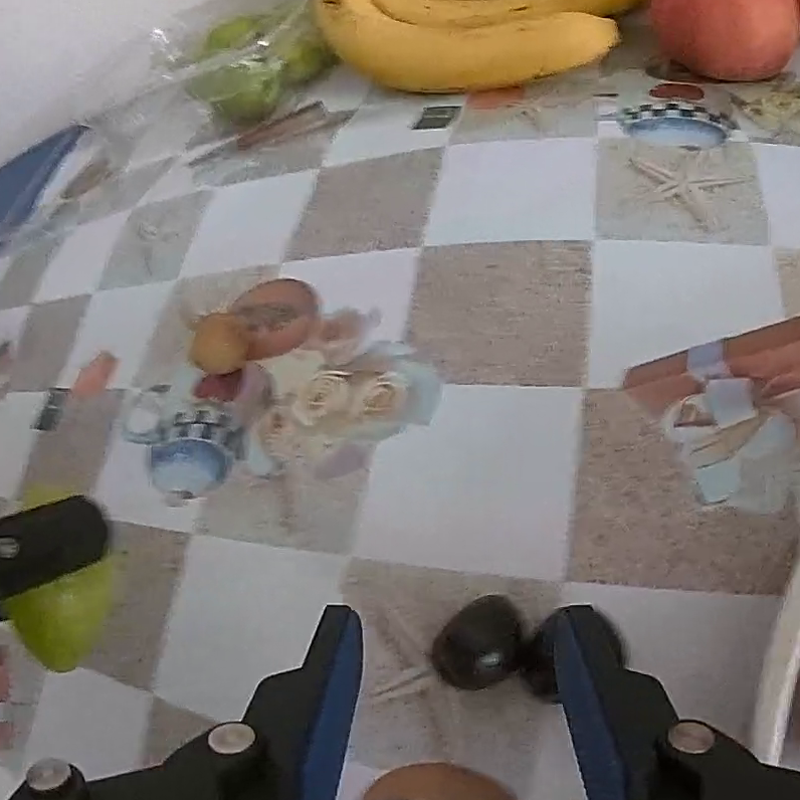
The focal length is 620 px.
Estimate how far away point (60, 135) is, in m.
0.469
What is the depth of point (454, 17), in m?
0.264
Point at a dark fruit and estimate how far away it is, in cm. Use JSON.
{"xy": [474, 651], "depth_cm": 14.5}
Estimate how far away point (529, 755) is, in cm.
15.0
